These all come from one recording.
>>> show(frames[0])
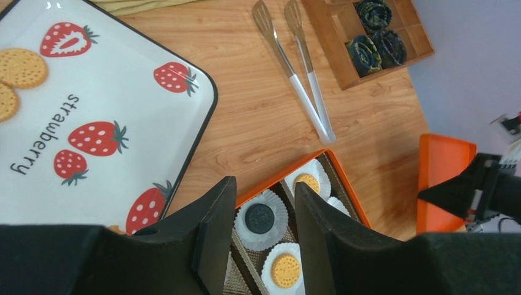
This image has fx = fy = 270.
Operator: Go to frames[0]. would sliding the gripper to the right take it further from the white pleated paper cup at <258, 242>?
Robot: Yep.
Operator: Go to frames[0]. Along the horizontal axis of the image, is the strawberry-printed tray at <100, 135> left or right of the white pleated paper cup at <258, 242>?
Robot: Left.
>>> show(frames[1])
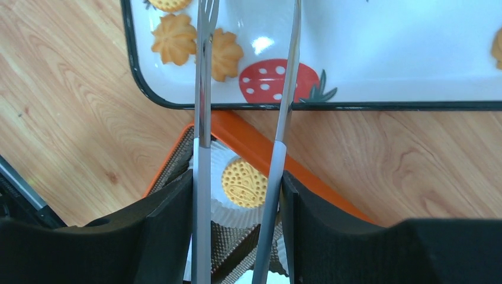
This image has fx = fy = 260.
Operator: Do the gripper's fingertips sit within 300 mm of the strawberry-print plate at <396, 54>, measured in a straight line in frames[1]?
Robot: Yep.
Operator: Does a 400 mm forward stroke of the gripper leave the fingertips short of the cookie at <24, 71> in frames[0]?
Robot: Nope.
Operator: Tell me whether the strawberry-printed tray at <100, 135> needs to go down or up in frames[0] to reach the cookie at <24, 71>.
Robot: Up.
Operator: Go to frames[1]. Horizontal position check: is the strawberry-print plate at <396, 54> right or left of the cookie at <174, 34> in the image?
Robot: Right.
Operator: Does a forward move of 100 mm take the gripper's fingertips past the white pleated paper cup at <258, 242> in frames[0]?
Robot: Yep.
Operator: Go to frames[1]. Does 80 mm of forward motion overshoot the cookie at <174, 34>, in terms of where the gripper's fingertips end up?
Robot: Nope.
